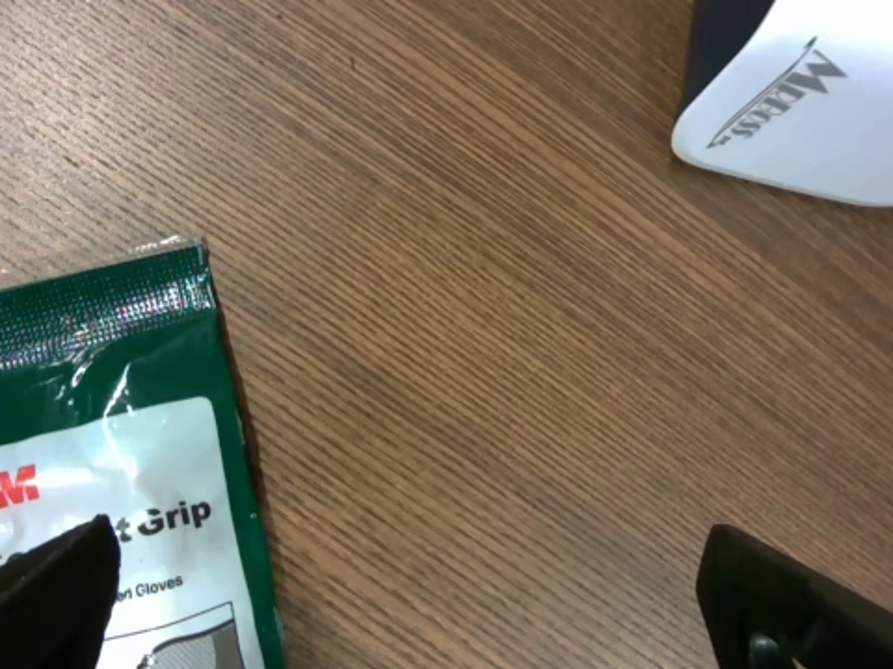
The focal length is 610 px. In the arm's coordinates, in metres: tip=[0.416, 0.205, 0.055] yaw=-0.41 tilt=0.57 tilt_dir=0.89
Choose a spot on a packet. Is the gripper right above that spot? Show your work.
Packet: pixel (28, 402)
Going straight down, the gripper lands at: (366, 495)
Offset right in the image ≈ -0.080 m
Offset up in the image ≈ 0.023 m
Image right, in the arm's axes = (cos(yaw), sin(yaw)) = (cos(-0.41), sin(-0.41)) = (0.917, -0.399)
Image up, in the arm's axes = (-sin(yaw), cos(yaw)) = (0.399, 0.917)
Move = offset right * image right + offset up * image up = -0.080 * (0.917, -0.399) + 0.023 * (0.399, 0.917) = (-0.064, 0.053) m
Goal = tip + move = (0.416, 0.205) + (-0.064, 0.053) = (0.352, 0.258) m
Distance to move = sqrt((-0.064)^2 + 0.053^2) = 0.083 m
Lined up (within 0.02 m)? 0.083 >= 0.02, so no
